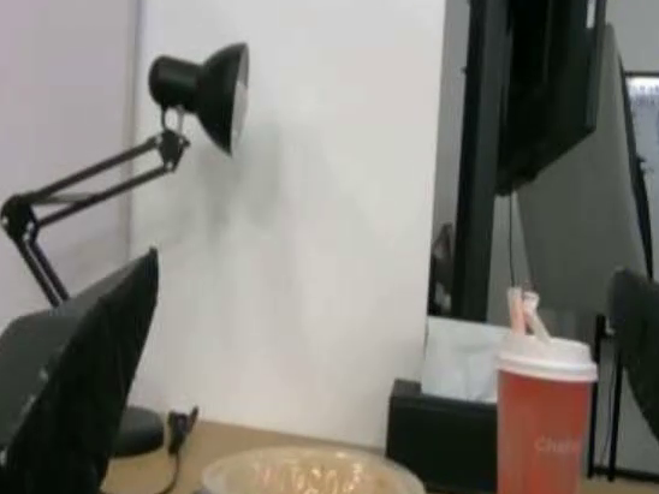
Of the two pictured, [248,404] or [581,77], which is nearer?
[581,77]

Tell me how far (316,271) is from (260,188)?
0.145m

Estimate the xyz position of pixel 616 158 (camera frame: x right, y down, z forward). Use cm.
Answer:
(88.3, -20.4, 180.5)

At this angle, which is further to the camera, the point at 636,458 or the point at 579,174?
the point at 636,458

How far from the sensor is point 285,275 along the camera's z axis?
998 millimetres

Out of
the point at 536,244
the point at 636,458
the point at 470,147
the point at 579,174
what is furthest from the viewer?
the point at 636,458

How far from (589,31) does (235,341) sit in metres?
0.676

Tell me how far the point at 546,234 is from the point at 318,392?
1.420 metres

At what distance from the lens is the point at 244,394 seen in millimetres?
1003

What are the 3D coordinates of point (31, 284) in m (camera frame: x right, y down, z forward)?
(-0.532, 0.051, 1.048)

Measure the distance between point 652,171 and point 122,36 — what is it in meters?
2.494

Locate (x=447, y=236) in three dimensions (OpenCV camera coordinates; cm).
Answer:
(56.7, -3.6, 281.5)

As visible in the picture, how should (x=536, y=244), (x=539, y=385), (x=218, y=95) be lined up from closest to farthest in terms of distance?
(x=539, y=385) < (x=218, y=95) < (x=536, y=244)

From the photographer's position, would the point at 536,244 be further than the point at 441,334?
Yes

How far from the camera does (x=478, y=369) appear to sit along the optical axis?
845mm

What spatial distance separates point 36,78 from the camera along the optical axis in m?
1.055

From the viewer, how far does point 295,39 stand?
1009 millimetres

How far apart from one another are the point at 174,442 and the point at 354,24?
577 mm

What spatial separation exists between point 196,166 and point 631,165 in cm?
142.8

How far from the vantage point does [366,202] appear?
979mm

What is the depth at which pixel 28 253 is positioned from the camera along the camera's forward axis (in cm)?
85.3

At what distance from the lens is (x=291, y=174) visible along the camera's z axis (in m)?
1.003

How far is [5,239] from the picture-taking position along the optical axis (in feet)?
3.472
